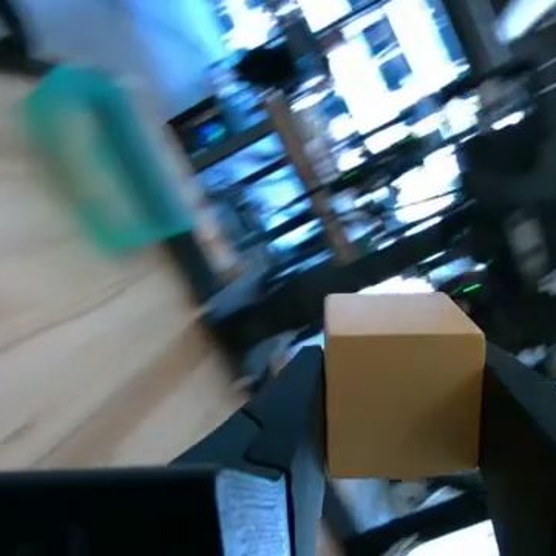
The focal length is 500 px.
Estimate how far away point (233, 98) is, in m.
2.669
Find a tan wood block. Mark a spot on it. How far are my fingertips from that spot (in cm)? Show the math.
Where the fingertips would meet: pixel (391, 371), depth ≈ 11.0 cm
Tan wood block: pixel (403, 379), depth ≈ 9.5 cm
Forward = object depth - fingertip depth = 9.5 - 11.0 = -1.5 cm
Right of the fingertips ≈ 0.1 cm
Down from the fingertips ≈ -0.1 cm
Total distance = sqrt(forward^2 + right^2 + down^2) = sqrt((-1.5)^2 + 0.1^2 + (-0.1)^2) = 1.5 cm
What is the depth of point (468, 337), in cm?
9.4
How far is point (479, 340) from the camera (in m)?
0.094
